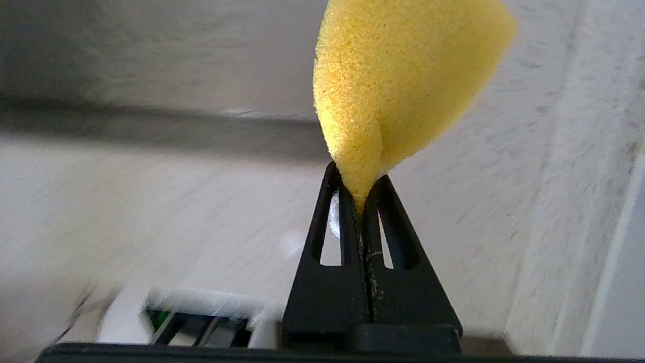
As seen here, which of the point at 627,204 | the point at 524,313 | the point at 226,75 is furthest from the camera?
the point at 226,75

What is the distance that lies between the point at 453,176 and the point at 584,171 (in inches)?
2.82

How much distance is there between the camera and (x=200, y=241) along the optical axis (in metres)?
0.23

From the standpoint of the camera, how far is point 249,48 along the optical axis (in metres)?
0.36

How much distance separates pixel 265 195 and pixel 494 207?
5.83 inches

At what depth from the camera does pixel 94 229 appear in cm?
23.2

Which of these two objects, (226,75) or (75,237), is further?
(226,75)

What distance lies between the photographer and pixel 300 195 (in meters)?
0.21

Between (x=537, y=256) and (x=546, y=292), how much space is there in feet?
0.07

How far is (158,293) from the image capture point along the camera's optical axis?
239mm

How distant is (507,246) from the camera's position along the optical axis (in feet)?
0.69

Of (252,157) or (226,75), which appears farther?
(226,75)

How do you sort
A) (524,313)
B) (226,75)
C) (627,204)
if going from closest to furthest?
(627,204) < (524,313) < (226,75)

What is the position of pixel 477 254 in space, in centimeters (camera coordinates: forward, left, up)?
(21.2, -10.5, -4.6)

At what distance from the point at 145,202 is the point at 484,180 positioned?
22.5 cm

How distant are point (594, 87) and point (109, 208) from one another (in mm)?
316

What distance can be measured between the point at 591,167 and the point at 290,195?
0.18m

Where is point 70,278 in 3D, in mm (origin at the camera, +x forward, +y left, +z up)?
(245, 189, -71)

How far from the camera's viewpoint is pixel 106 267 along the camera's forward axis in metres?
0.24

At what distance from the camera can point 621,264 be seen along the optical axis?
16.4 centimetres

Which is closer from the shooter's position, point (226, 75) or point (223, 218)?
point (223, 218)

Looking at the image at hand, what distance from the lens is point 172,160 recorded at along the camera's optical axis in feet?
0.70

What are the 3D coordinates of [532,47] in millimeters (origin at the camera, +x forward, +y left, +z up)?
(182, -123, 79)
